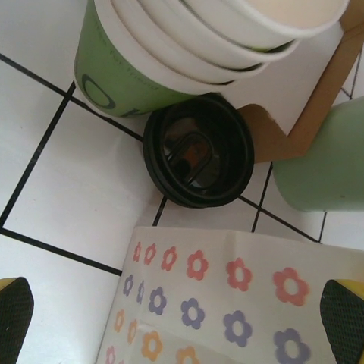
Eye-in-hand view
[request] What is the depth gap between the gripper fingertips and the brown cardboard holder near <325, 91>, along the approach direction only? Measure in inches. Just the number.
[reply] 9.2
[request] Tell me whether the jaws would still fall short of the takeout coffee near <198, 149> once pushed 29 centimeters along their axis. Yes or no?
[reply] no
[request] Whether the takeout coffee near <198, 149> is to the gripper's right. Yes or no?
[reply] yes
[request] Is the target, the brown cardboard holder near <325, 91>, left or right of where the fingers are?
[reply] right
